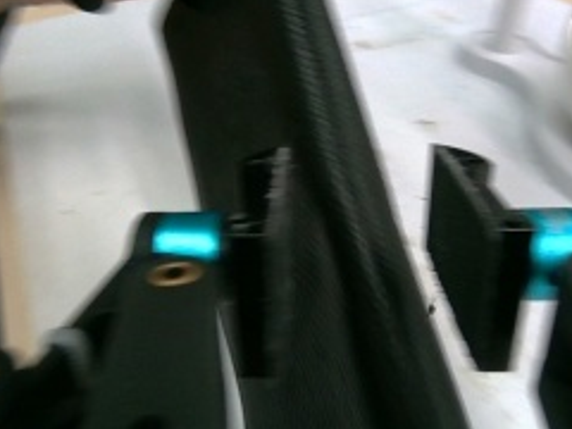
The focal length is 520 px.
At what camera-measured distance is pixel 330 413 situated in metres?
0.117

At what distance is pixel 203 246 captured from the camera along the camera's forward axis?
88mm

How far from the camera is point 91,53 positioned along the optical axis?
43.6cm

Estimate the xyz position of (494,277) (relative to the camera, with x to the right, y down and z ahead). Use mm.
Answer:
(36, 11, 87)

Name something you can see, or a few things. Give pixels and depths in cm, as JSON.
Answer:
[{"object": "pouch", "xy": [315, 244], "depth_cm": 11.9}]

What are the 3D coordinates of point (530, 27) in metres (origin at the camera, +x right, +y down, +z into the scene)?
(0.219, -0.167, 0.449)

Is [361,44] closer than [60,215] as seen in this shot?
No

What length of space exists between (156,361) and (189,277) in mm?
19

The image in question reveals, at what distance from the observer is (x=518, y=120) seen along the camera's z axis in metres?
0.347

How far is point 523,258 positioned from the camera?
0.282ft

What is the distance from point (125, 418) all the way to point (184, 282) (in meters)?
0.026

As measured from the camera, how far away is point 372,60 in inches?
16.30

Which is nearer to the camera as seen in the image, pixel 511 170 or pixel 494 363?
pixel 494 363

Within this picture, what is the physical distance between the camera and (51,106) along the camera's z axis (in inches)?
14.95

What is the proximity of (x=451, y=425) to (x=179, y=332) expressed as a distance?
6.2 centimetres

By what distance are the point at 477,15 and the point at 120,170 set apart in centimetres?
35.3

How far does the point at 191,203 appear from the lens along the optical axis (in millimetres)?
298
